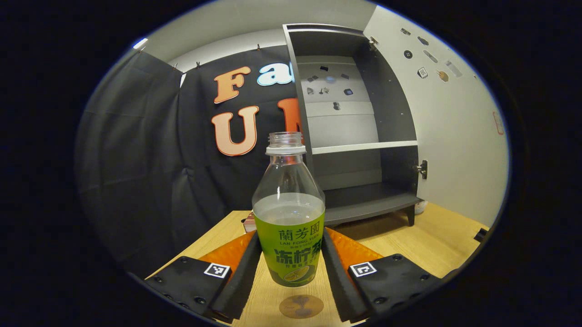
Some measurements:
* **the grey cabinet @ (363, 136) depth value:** 585 millimeters
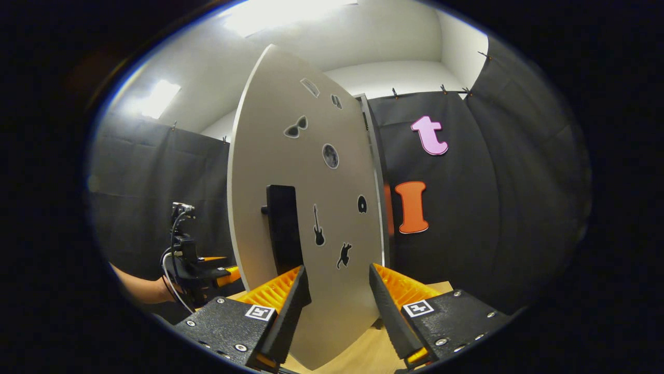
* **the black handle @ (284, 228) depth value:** 154 millimeters
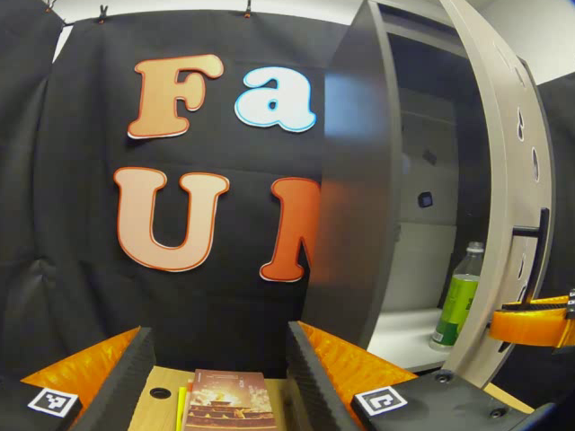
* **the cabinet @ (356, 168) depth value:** 441 millimeters
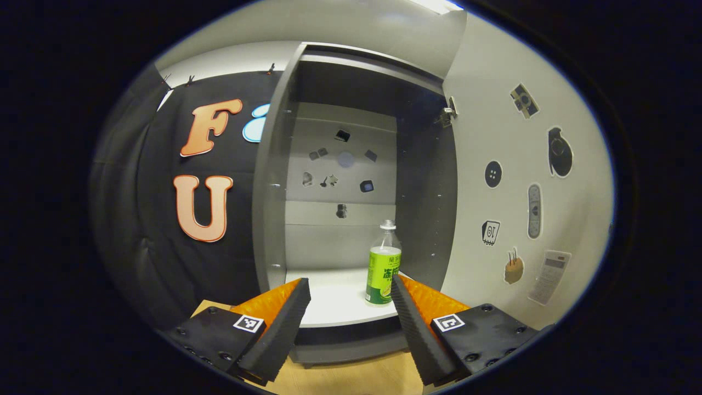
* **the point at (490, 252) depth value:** 213 millimeters
